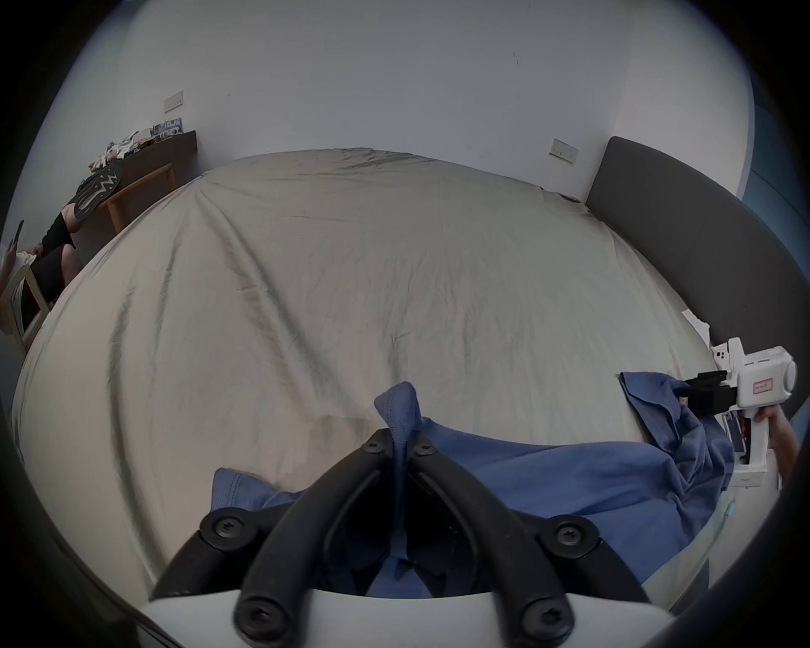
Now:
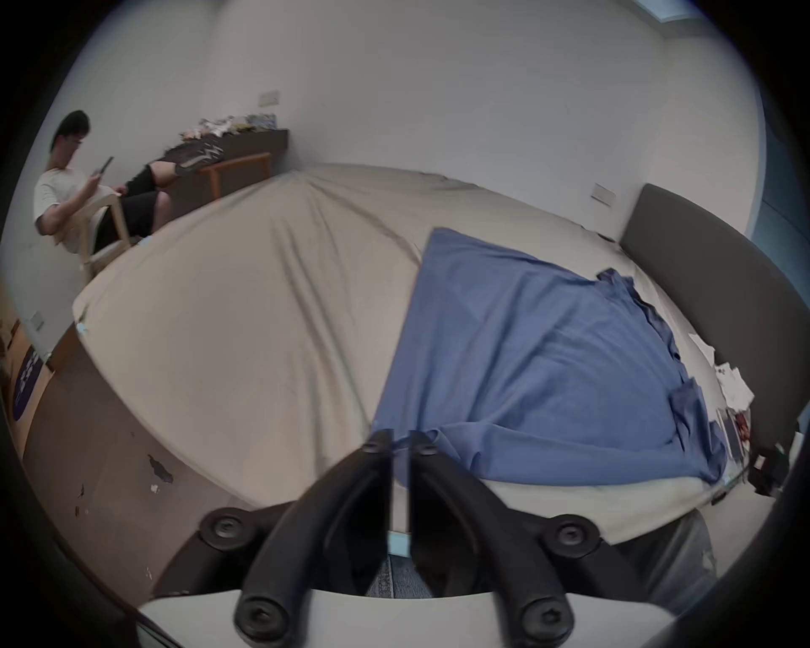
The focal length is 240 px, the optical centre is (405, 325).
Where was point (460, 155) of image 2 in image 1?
[387, 122]
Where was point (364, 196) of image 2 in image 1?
[247, 198]
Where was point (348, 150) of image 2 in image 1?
[259, 140]
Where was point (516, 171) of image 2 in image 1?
[457, 132]
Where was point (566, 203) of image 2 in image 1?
[521, 164]
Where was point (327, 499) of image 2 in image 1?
on the gripper
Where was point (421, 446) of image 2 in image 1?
on the gripper
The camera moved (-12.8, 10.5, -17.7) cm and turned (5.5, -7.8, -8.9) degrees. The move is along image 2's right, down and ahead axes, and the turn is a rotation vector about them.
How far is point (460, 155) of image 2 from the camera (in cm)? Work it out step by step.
Match in image 1: (387, 122)
Lens distortion: too large to triangulate
Depth by eye ≈ 110.8 cm
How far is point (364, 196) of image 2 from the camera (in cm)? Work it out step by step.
Match in image 1: (247, 198)
Lens distortion: too large to triangulate
Depth by eye ≈ 67.8 cm
